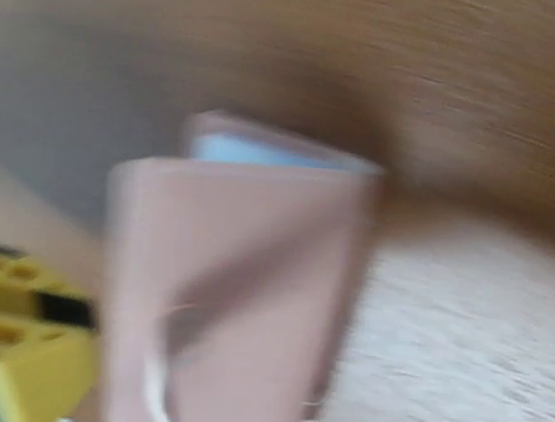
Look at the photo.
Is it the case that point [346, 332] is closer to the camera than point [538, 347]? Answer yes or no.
No.

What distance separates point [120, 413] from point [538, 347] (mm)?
133 millimetres.

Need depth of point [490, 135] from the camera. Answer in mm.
151 millimetres.

